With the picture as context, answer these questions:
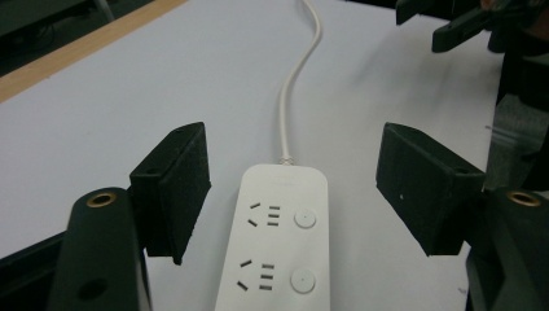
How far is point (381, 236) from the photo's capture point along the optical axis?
0.223 metres

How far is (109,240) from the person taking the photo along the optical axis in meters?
0.061

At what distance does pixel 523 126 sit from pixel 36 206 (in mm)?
1642

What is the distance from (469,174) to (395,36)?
16.29 inches

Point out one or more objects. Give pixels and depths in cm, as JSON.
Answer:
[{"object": "power strip", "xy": [279, 240], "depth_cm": 19.3}]

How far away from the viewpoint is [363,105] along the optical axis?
32.2 centimetres

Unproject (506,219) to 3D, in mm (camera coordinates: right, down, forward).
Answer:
(52, 14, 62)

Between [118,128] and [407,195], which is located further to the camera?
[118,128]

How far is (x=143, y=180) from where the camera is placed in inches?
2.93

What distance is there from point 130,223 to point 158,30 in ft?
1.555

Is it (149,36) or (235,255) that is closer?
(235,255)

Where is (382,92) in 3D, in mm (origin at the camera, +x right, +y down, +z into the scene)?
(130, -76, 337)

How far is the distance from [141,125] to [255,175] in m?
0.168

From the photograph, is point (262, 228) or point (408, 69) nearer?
point (262, 228)

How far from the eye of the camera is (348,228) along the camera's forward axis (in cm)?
22.8

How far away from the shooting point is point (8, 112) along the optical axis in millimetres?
336

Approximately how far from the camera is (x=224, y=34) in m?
0.441

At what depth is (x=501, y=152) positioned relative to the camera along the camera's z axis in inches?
44.80
